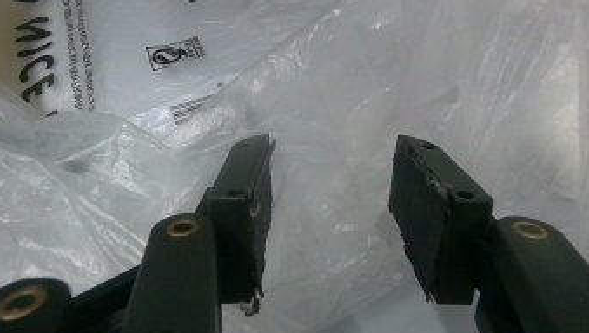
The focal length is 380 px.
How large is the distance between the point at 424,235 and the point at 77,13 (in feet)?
0.59

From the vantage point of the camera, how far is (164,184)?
110 mm

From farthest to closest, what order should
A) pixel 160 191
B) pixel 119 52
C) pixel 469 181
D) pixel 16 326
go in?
pixel 119 52
pixel 160 191
pixel 469 181
pixel 16 326

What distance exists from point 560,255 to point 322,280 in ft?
0.23

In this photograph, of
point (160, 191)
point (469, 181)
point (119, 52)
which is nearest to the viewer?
point (469, 181)

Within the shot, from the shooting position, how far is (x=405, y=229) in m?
0.09

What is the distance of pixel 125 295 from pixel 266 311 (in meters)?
0.06

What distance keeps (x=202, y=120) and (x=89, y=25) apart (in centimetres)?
8.1

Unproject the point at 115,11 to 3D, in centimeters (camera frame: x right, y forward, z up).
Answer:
(-8.3, 17.1, 7.2)

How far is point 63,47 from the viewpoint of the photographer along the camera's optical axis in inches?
6.34

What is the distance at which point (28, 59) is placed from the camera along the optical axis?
0.16m

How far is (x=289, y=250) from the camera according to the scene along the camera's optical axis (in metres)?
0.11

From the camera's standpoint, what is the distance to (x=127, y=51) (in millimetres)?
157

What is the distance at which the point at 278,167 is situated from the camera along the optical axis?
126 millimetres

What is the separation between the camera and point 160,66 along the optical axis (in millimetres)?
151

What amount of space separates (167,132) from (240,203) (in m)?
0.08

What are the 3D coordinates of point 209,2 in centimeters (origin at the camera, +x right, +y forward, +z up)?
(-4.0, 17.5, 7.7)

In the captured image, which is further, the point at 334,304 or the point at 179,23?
the point at 179,23

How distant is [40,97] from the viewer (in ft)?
0.49

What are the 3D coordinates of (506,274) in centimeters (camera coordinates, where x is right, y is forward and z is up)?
(3.5, 6.3, -1.8)

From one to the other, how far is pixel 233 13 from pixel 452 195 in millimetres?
138

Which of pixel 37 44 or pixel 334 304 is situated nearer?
pixel 334 304

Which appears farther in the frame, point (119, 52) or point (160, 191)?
point (119, 52)
